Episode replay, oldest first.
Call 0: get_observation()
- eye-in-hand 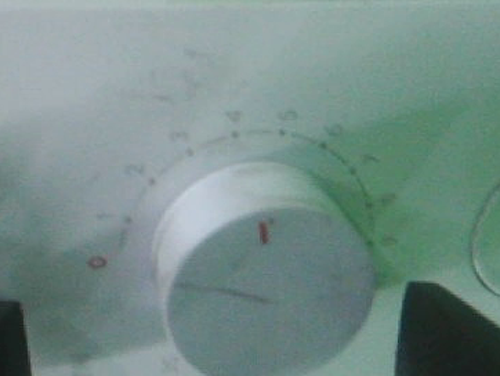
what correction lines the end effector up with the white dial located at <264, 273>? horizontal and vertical 0.4 inches right, 0.6 inches up
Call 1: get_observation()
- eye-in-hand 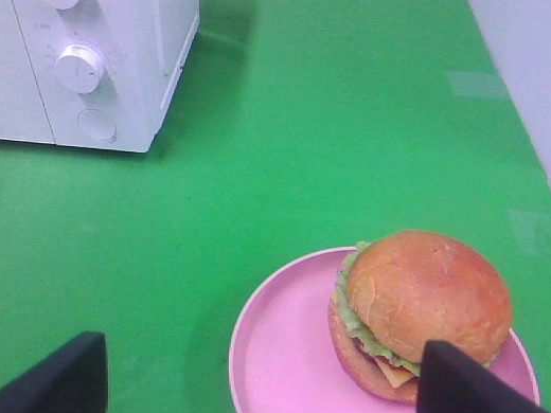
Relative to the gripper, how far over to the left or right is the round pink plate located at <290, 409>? 0.7 inches right
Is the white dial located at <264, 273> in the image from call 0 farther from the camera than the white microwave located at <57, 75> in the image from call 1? no
